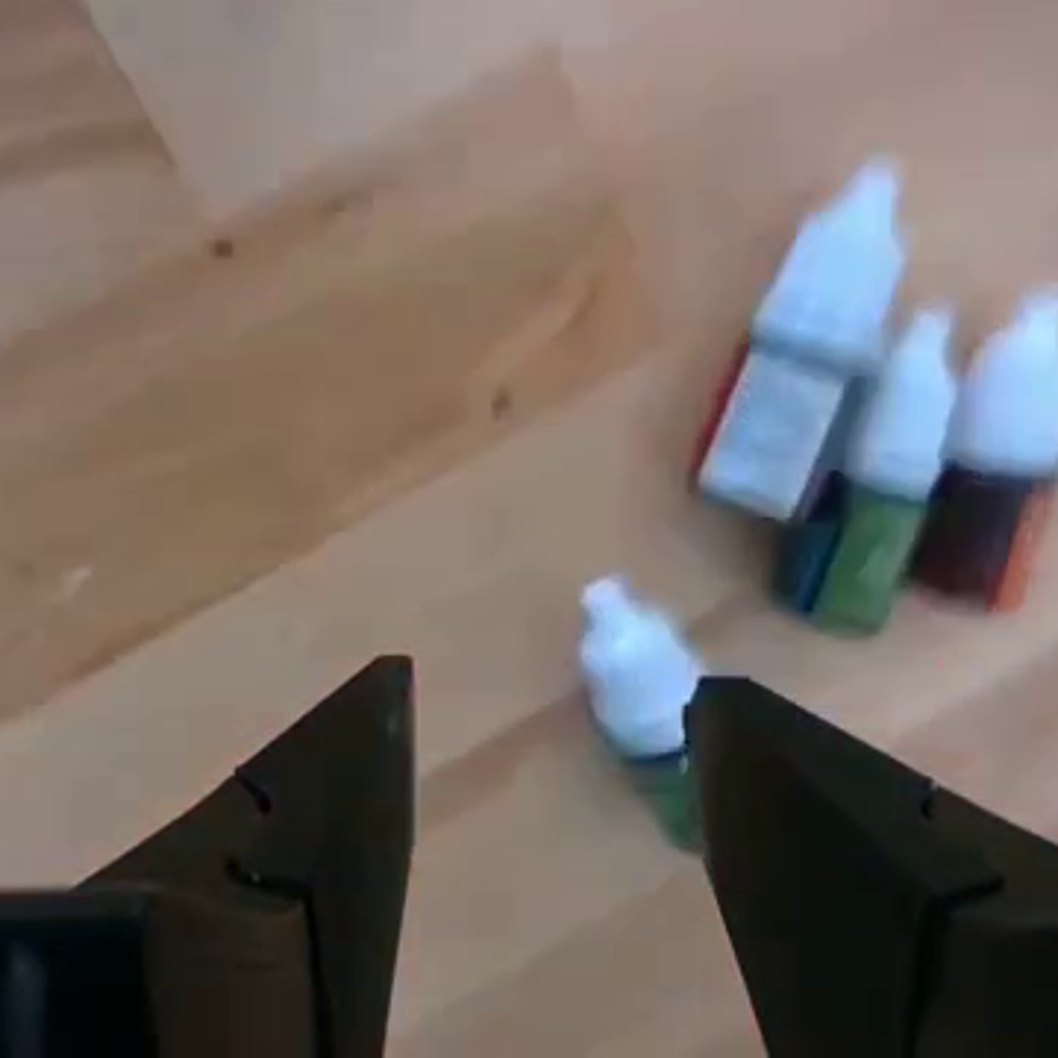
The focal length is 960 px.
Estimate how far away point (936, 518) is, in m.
0.14
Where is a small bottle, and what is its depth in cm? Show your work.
Location: (1012, 430)
Edge pixels: (966, 598), (1051, 290)
Apparent size = √((1051 − 966)² + (598 − 290)²) = 320 px
Actual size ≈ 4.7 cm
Depth = focal length × actual size / apparent size = 960 × 4.7 / 320 = 14.1 cm
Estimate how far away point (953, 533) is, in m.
0.14
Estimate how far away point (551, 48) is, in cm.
11.9
